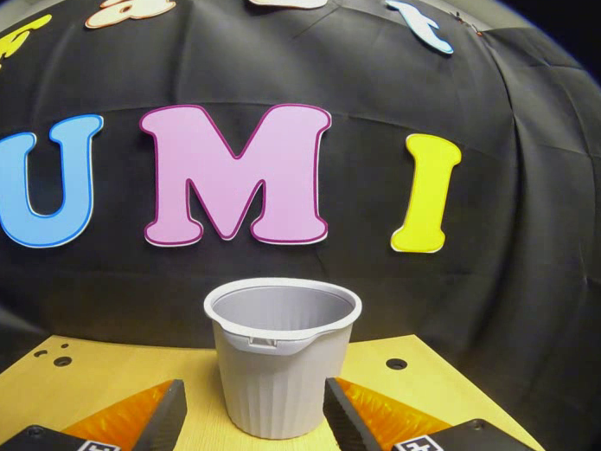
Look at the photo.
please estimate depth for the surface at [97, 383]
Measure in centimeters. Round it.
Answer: 38 cm
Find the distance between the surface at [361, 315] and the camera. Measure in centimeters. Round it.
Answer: 65 cm
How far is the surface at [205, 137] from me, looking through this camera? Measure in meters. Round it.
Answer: 0.51 m
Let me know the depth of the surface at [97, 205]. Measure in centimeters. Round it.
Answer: 48 cm
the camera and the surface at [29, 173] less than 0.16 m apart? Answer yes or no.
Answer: no
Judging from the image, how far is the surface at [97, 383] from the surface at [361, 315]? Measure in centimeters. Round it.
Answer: 66 cm
